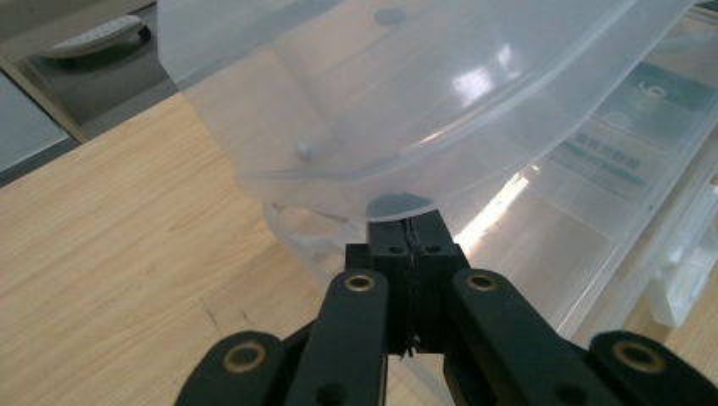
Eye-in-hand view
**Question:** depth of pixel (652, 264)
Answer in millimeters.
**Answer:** It's 188 millimeters away.

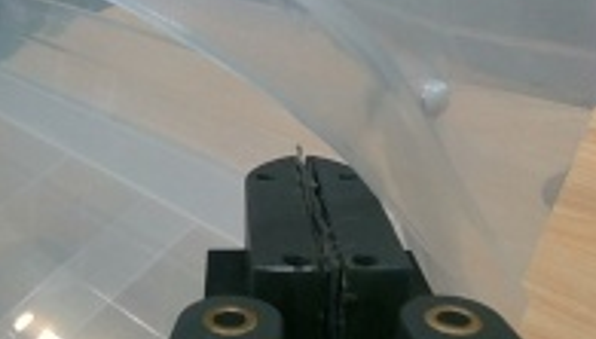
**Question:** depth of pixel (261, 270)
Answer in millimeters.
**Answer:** It's 81 millimeters away.

